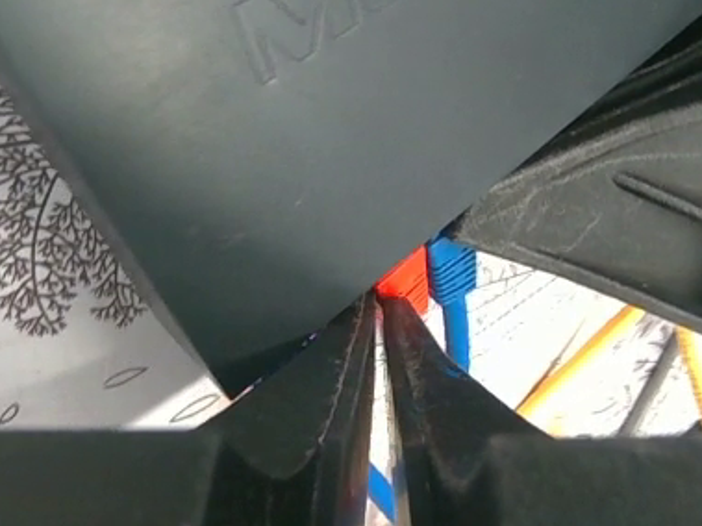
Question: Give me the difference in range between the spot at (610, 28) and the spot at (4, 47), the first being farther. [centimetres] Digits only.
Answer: 6

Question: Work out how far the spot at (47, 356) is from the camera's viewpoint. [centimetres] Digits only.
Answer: 12

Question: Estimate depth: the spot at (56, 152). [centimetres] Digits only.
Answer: 8

